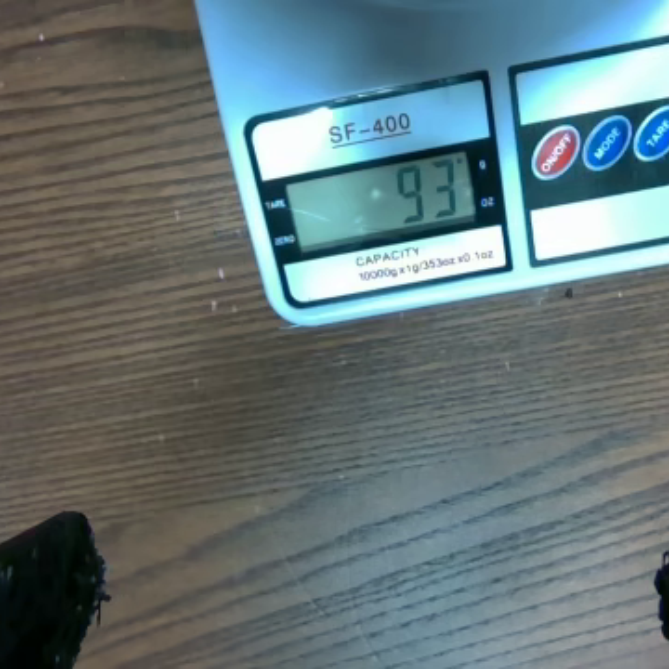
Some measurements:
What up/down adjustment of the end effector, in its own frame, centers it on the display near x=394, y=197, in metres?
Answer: 0.032 metres up.
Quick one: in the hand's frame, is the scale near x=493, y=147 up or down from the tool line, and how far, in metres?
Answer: 0.045 metres up.
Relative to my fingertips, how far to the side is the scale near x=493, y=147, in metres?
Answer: 0.028 metres to the right.
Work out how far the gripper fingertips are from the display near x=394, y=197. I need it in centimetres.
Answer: Approx. 10.7 centimetres.
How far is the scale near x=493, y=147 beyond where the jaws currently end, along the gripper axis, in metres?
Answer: Approx. 0.104 metres.
